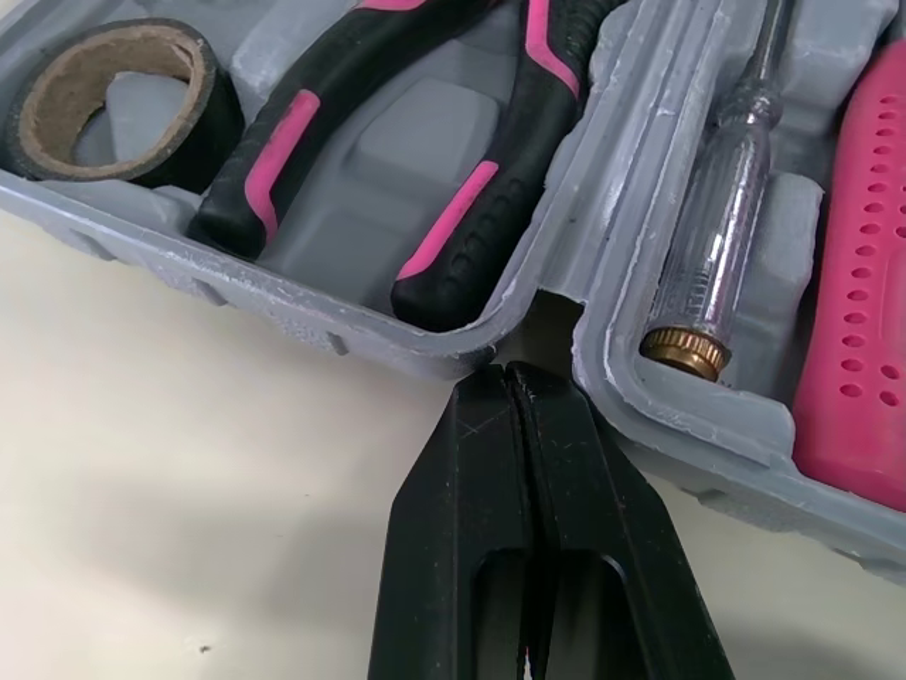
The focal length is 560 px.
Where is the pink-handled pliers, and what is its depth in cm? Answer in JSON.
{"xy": [489, 230], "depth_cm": 8.8}
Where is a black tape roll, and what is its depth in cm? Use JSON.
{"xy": [113, 87], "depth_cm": 11.5}
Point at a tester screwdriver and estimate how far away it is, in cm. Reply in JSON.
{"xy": [722, 183], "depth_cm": 10.1}
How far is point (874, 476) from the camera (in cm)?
7.5
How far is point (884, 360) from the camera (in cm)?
8.3
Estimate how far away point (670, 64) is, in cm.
10.1
